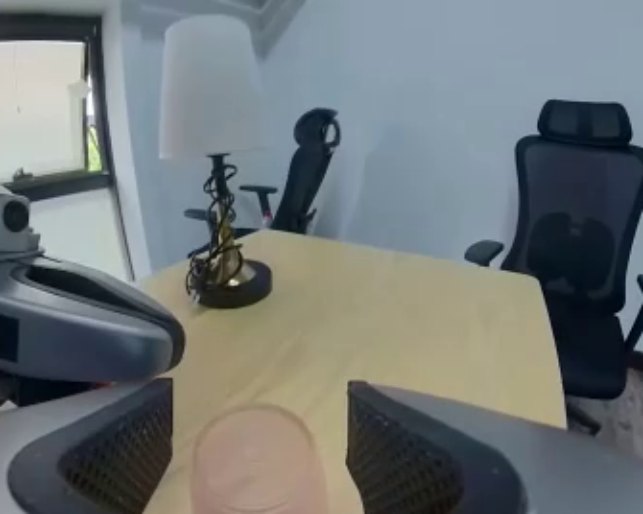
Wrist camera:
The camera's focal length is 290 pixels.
Input: Please determine how far apart the spot at pixel (x=227, y=229) and the spot at pixel (x=398, y=46) are. [centimeters]
Output: 145.9
Input: is the spot at pixel (x=440, y=307) nearer to camera compared to the spot at pixel (x=398, y=46)
Output: yes
Input: What's the camera depth reading for the spot at pixel (x=309, y=125) (centimeters)?
Output: 110.2
Input: Say the depth of the spot at pixel (x=227, y=229). [centimeters]
Output: 39.9
Input: Looking at this photo, would you say the spot at pixel (x=336, y=382) is nearer to the camera than the spot at pixel (x=20, y=70)?
Output: yes
Input: How far does the spot at pixel (x=144, y=146) lie from the point of view of this shot (centimeters)?
Output: 114.2
